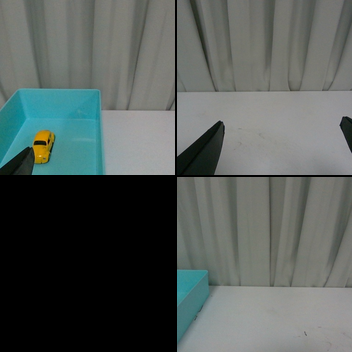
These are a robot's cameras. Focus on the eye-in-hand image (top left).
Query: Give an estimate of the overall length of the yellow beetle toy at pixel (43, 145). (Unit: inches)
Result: It's about 3.1 inches long.
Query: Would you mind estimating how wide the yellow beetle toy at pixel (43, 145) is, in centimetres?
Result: Something like 4.3 centimetres.
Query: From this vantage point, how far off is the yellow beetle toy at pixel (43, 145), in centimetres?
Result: Roughly 40.2 centimetres.
